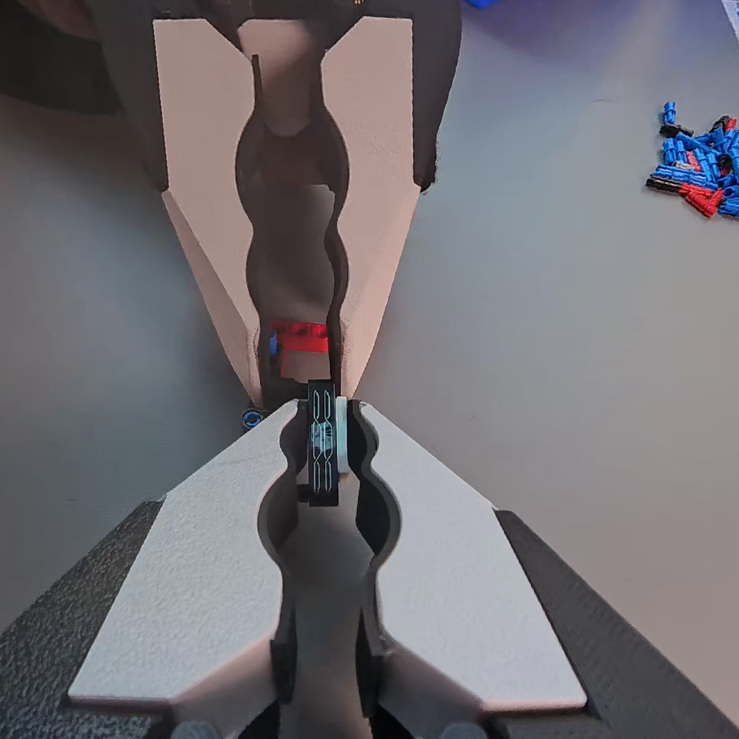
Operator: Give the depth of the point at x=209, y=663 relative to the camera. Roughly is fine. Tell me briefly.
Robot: Depth: 0.06 m.
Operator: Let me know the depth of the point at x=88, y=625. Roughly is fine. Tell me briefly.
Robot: The camera is 0.06 m from the point at x=88, y=625.
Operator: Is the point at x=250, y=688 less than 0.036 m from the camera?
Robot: No.
